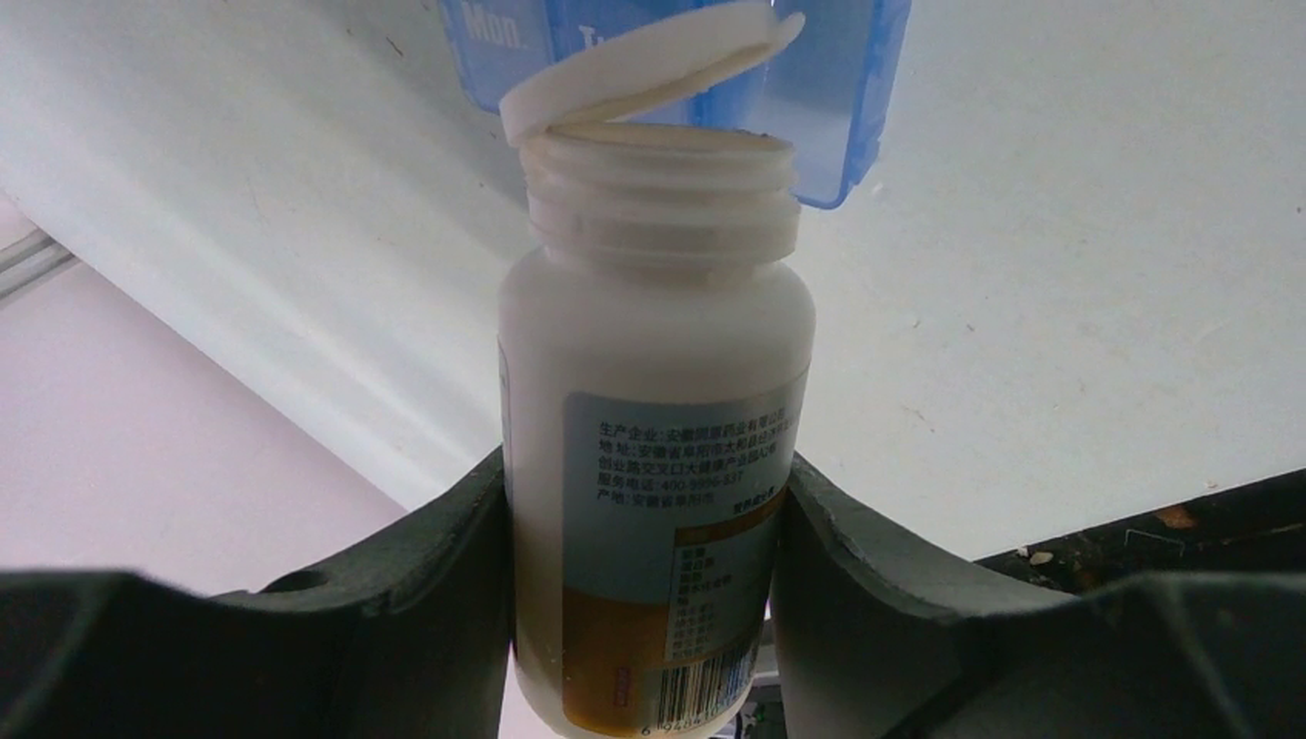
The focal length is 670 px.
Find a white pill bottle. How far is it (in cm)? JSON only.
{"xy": [659, 316], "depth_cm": 8.5}
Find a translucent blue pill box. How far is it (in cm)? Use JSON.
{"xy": [809, 99], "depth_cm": 11.6}
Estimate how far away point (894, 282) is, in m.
0.146
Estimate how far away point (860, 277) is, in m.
0.150
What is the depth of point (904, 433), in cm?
17.9
